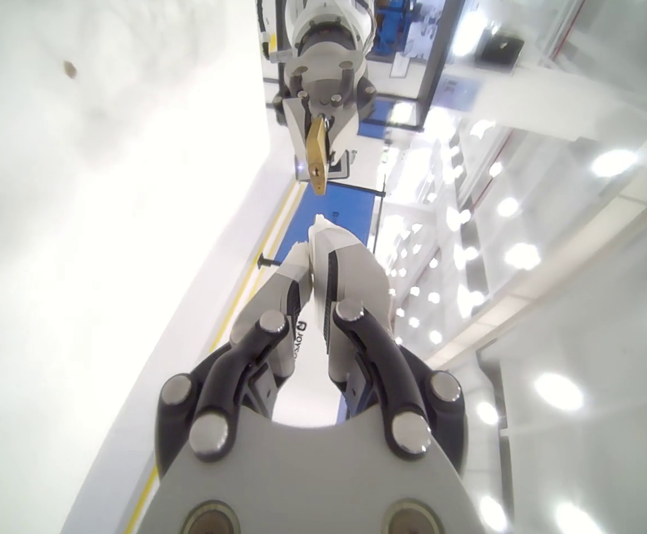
quick check: point (356, 86) or point (587, 362) closer to cam? Answer in JSON. -> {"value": "point (356, 86)"}
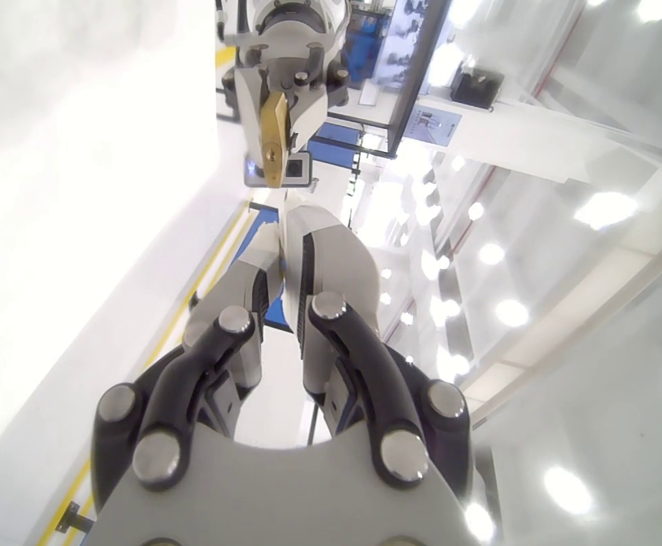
quick check: point (576, 201) or point (392, 166) closer to cam? Answer in JSON. -> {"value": "point (576, 201)"}
